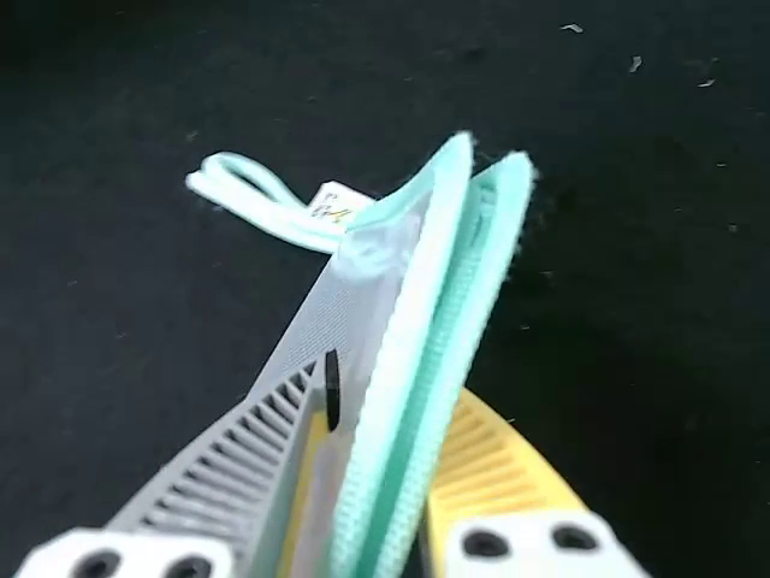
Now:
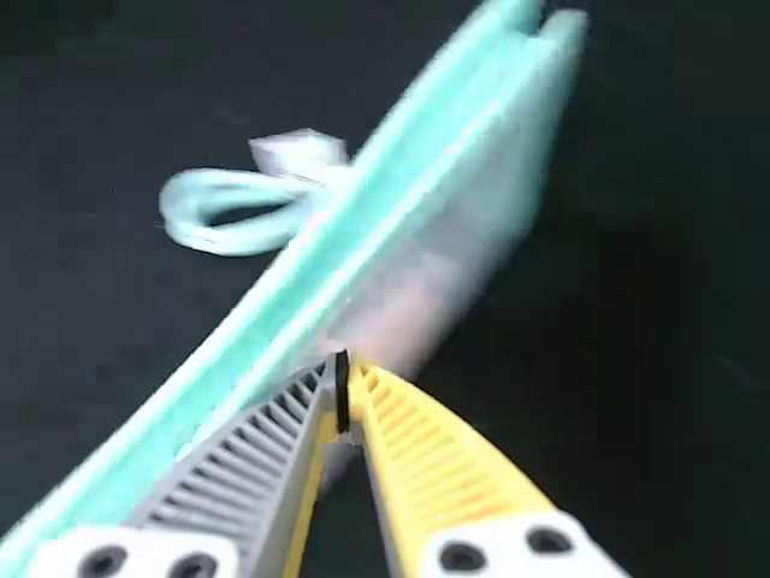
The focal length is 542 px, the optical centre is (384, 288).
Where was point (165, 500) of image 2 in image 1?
on the gripper
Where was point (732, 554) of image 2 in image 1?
out of view
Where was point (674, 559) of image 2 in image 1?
out of view
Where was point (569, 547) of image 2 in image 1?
on the gripper
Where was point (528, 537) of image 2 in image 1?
on the gripper
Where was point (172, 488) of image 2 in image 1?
on the gripper
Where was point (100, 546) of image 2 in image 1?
on the gripper
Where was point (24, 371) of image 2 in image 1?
out of view
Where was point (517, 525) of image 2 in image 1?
on the gripper
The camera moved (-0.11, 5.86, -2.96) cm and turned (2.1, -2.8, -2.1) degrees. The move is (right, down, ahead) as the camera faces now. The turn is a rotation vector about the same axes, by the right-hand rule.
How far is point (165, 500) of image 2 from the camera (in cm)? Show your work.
Match in image 1: it moves with the camera, so can't triangulate
Depth by eye ~ 8.5 cm
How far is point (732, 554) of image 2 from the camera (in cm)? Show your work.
Match in image 1: out of view, so can't triangulate
Depth by eye ~ 18.7 cm
